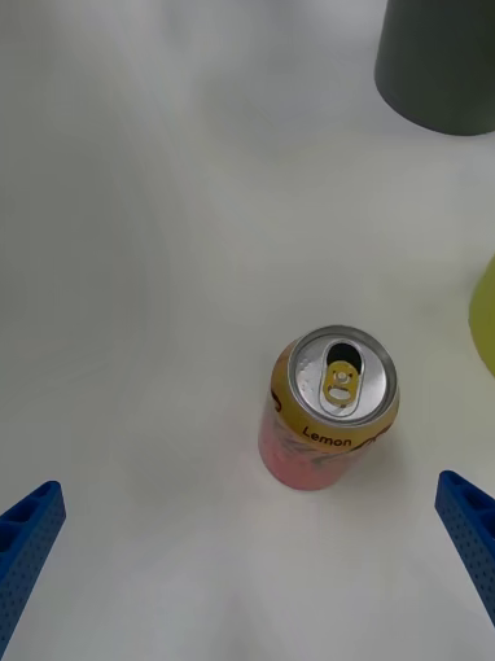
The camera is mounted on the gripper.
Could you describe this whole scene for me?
A small drink can stands on a pale, smooth surface, seen from above at an angle. A dark grey-green object with a rounded base is cut off at the top right, and a yellow-green rounded object peeks in at the right edge. Two blue gripper fingers poke in from the lower left and right.

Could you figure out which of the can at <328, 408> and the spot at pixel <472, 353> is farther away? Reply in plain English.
The spot at pixel <472, 353> is deeper.

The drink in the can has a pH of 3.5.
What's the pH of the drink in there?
pH 3.5

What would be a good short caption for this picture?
Opened drink can between blue gripper fingers

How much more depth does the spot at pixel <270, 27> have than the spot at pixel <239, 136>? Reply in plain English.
9.8 centimetres.

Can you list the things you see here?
There's a drink can, part of a dark grey-green object, part of a yellow-green object, and two blue gripper fingers on a pale surface.

